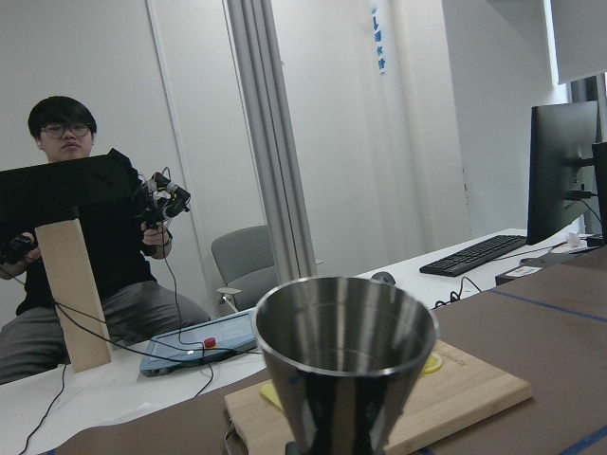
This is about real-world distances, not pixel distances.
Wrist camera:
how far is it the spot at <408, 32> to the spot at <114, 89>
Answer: 5.4 feet
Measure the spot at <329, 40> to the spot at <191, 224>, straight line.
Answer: 4.8 feet
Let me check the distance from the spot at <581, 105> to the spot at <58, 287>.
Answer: 4.8 feet
